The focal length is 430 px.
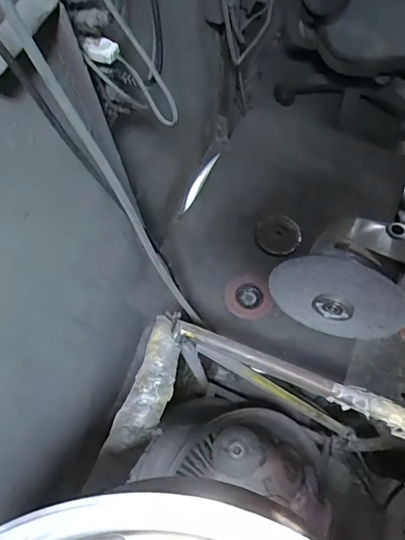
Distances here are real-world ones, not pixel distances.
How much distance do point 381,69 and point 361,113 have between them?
265 mm

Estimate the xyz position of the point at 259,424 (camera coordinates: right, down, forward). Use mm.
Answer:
(112, 304, 843)

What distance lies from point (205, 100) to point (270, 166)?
0.489m

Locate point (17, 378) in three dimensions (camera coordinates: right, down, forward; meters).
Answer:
(-0.325, 0.190, 0.755)

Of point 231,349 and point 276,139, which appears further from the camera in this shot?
point 276,139

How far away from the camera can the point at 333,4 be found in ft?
3.409

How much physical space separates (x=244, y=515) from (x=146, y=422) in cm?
22.1

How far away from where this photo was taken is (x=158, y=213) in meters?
1.065

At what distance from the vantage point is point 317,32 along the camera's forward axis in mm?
1119

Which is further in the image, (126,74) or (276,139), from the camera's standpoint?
(276,139)

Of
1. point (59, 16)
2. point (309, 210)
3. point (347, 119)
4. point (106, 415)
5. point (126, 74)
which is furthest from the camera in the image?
point (347, 119)

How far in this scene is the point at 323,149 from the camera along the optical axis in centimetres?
88.5

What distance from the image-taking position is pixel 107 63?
52.7 cm

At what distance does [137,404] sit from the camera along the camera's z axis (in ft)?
1.512

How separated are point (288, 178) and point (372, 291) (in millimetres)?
647

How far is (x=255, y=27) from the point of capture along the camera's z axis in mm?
1253

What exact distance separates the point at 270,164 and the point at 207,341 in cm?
51.5

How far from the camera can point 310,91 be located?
138.4cm

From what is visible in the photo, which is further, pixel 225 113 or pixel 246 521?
pixel 225 113

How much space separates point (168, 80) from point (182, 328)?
2.827 feet

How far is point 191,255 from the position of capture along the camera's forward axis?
86.6 centimetres

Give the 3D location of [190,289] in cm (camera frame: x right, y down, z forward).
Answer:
(-2.3, 3.7, 82.0)

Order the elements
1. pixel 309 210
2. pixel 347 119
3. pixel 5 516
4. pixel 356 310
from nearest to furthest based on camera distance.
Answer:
pixel 356 310, pixel 5 516, pixel 309 210, pixel 347 119
